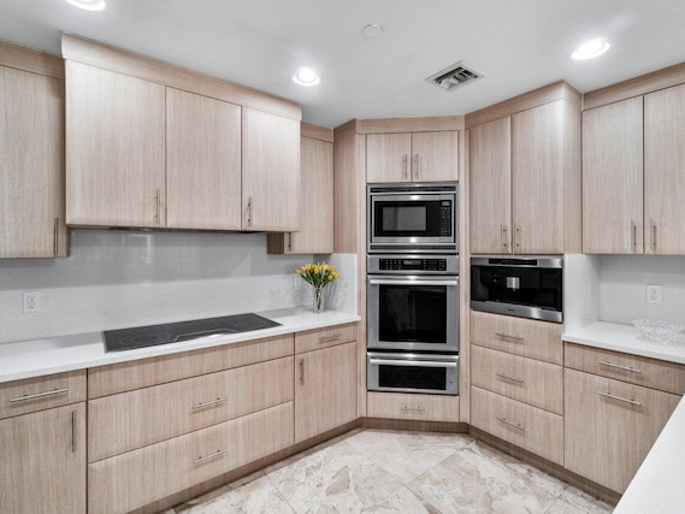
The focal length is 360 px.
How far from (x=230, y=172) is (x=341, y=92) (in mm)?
886

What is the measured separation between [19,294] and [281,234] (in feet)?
5.17

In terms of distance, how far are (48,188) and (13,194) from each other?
14cm

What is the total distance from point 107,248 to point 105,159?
2.07 feet

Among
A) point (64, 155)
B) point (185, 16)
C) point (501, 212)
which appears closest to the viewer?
point (185, 16)

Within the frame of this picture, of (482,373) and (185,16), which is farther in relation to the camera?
(482,373)

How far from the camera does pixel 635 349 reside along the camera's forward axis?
73.0 inches

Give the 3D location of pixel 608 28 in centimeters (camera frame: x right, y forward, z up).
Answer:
(124, 164, 106)

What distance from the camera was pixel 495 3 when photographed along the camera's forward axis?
1490mm

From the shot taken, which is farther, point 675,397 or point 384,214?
point 384,214

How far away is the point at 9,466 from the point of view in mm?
1541

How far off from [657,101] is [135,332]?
336cm

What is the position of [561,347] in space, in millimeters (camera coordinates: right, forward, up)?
(1341, 2174, -551)

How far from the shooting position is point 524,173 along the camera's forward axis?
2370 millimetres

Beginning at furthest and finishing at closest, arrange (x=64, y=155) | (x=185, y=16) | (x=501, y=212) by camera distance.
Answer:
(x=501, y=212), (x=64, y=155), (x=185, y=16)

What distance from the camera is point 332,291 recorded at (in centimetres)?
303

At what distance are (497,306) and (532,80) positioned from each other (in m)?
1.46

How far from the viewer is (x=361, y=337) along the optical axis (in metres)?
2.79

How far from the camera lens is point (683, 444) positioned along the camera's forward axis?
2.95 feet

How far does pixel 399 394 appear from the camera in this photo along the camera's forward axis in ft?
9.03

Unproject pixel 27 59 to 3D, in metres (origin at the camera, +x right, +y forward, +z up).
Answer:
(-1.57, 1.83, 0.98)

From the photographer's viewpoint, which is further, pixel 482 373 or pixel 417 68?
pixel 482 373

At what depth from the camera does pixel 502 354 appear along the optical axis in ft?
8.14
